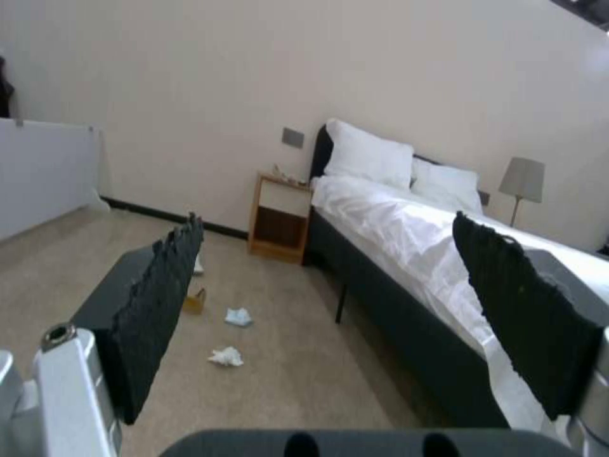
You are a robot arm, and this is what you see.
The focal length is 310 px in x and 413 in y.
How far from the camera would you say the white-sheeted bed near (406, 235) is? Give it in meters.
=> 1.085 meters
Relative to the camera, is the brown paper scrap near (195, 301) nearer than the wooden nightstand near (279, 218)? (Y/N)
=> Y
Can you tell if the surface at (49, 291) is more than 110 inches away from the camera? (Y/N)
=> N
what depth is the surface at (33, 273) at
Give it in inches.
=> 48.6 inches
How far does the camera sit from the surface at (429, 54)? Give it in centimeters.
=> 257.1 centimeters
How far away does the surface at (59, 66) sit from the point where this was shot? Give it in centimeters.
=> 209.1 centimeters
